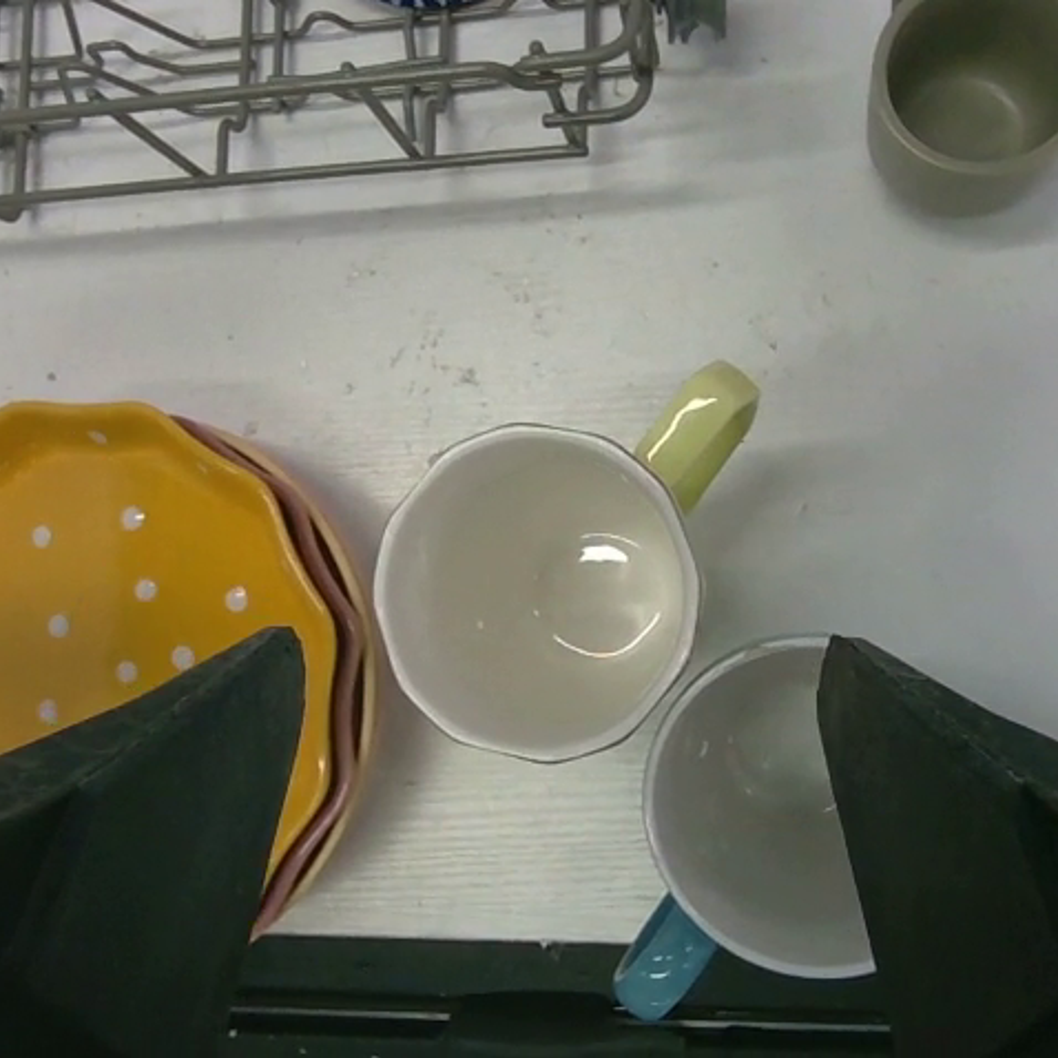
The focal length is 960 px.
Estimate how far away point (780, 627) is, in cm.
33.6
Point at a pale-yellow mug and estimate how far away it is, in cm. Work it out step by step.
Location: (538, 585)
Edges: (404, 502), (701, 582)
Size in the image = √((701 - 404)² + (582 - 502)²) = 308 px
Physical size ≈ 7.7 cm
Depth = focal length × physical size / size in the image = 960 × 7.7 / 308 = 24.0 cm
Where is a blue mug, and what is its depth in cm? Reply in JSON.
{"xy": [755, 808], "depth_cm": 24.9}
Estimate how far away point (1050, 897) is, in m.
0.077
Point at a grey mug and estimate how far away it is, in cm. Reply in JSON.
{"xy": [986, 91], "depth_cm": 32.5}
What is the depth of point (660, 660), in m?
0.235
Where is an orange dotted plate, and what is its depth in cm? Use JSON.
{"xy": [47, 600], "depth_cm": 33.3}
